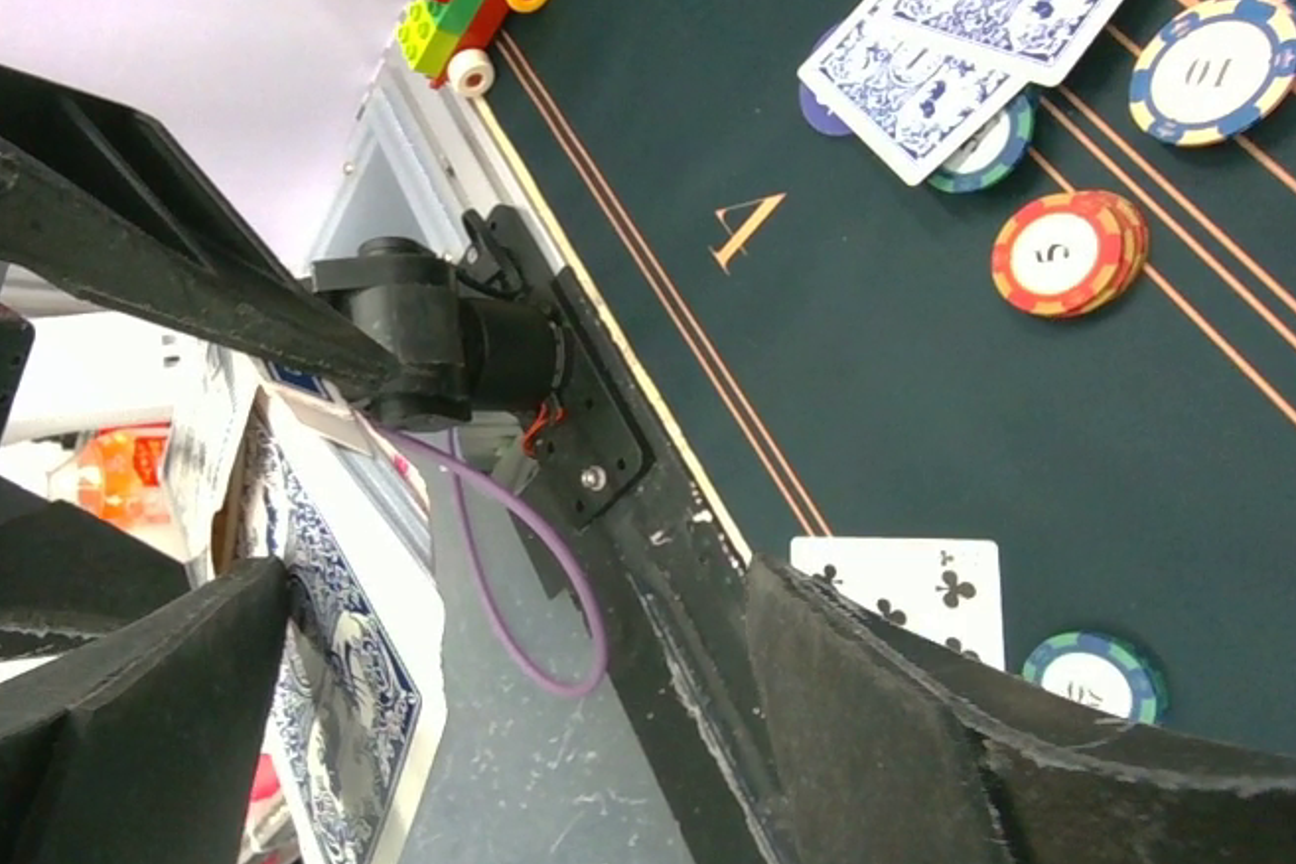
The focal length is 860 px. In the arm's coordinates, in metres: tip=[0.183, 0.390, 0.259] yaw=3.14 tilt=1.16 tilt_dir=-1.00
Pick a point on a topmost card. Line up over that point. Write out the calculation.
Topmost card: pixel (1022, 26)
Going straight down, the gripper lands at: (513, 618)
Error right in the picture ≈ 0.009 m
Error up in the picture ≈ 0.185 m
Picture right, in the arm's axes = (cos(yaw), sin(yaw)) = (cos(3.14), sin(3.14)) = (-1.000, 0.002)
Picture up, in the arm's axes = (-sin(yaw), cos(yaw)) = (-0.002, -1.000)
Move = error right * picture right + error up * picture up = 0.009 * (-1.000, 0.002) + 0.185 * (-0.002, -1.000) = (-0.009, -0.185) m
Target = tip + move = (0.183, 0.390) + (-0.009, -0.185) = (0.174, 0.205) m
Distance to move = sqrt((-0.009)^2 + (-0.185)^2) = 0.185 m
Lined up already (within 0.02 m)? 0.185 >= 0.02, so no
